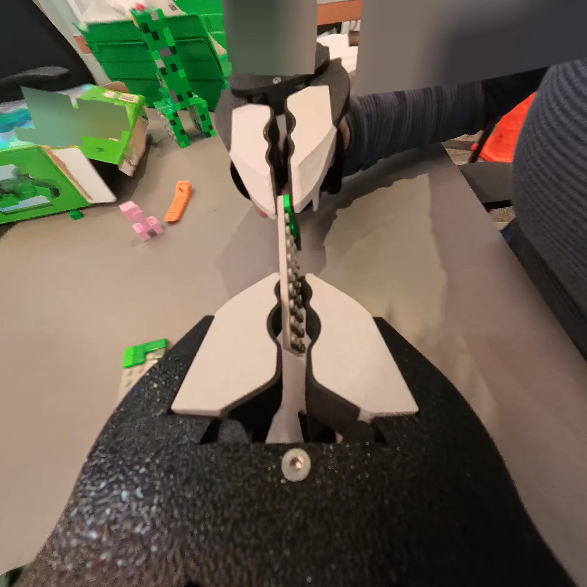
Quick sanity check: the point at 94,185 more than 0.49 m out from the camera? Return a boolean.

False

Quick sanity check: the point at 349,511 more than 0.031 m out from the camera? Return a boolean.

True

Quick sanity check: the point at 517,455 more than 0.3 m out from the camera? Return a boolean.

False

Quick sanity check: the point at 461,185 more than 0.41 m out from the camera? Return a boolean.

False

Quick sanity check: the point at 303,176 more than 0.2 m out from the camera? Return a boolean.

False

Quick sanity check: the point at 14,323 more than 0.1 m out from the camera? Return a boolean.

True

